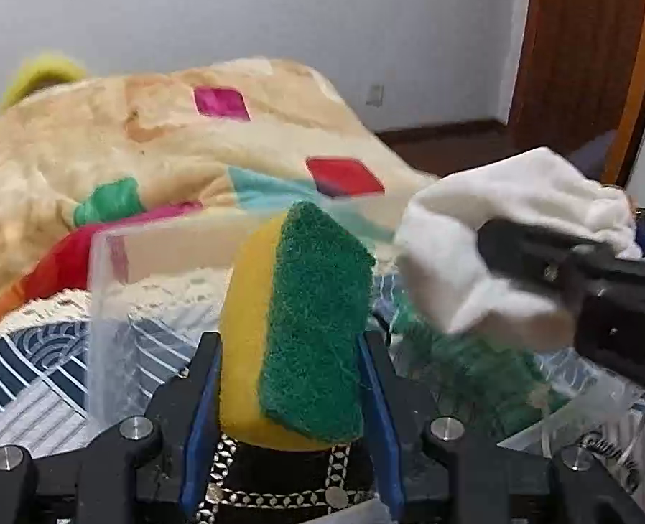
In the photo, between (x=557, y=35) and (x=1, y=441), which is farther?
(x=557, y=35)

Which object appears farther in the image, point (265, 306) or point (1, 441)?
point (1, 441)

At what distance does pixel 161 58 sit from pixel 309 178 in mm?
1042

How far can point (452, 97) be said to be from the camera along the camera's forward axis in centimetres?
200.0

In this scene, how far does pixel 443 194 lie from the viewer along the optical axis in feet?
0.506

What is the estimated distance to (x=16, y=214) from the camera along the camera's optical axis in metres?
0.450

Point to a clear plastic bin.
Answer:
(121, 316)

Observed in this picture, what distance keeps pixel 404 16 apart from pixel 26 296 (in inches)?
68.51

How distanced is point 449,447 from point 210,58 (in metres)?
1.518

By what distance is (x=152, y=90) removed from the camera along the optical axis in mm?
638

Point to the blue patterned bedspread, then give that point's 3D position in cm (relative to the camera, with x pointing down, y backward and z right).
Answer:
[21, 388], at (7.3, -19.4, -16.3)

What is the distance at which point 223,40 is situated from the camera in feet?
4.379

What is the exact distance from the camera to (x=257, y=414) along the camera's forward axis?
101 mm

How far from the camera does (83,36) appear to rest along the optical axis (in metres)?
1.091

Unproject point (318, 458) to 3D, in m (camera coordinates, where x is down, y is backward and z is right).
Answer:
(0.077, -0.161, -0.001)

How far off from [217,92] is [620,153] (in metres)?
1.123

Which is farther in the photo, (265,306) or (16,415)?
(16,415)

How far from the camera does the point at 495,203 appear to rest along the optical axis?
14.2cm

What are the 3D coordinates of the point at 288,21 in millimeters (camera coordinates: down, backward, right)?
(-853, -1399, -112)
